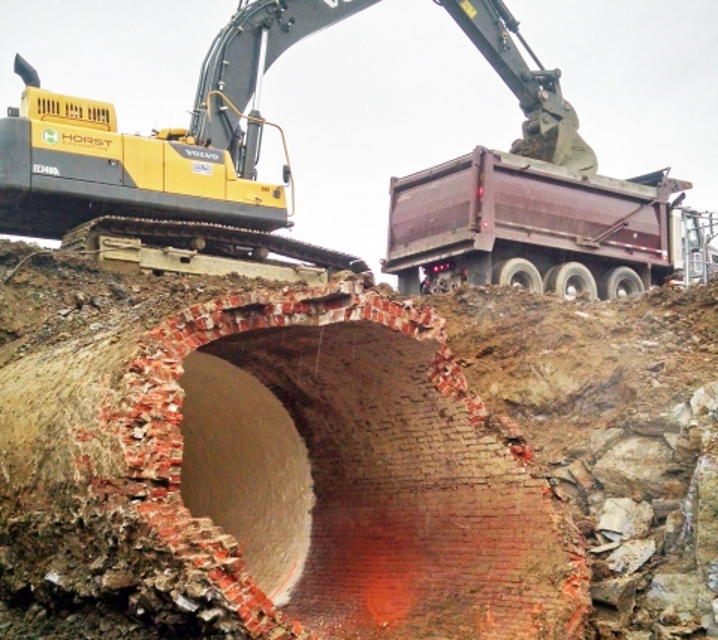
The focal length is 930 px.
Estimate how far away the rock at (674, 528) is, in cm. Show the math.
Edges: (676, 509), (670, 552)
Physical size ~ 32.9 cm
Apparent size = sqrt((676 - 670)**2 + (552 - 509)**2) = 43 px
Distance from the camera = focal length * physical size / apparent size = 930 * 32.9 / 43 = 711.6 cm
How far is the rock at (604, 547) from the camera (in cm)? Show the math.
Edges: (588, 552), (620, 544)
Physical size ~ 25.4 cm
Apparent size = sqrt((620 - 588)**2 + (552 - 544)**2) = 33 px
Distance from the camera = focal length * physical size / apparent size = 930 * 25.4 / 33 = 715.8 cm
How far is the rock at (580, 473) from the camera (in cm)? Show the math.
Edges: (573, 461), (590, 489)
Physical size ~ 28.7 cm
Apparent size = sqrt((590 - 573)**2 + (489 - 461)**2) = 33 px
Distance from the camera = focal length * physical size / apparent size = 930 * 28.7 / 33 = 808.8 cm
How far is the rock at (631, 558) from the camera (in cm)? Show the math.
Edges: (611, 571), (652, 538)
Physical size ~ 39.9 cm
Apparent size = sqrt((652 - 611)**2 + (571 - 538)**2) = 53 px
Distance from the camera = focal length * physical size / apparent size = 930 * 39.9 / 53 = 700.1 cm
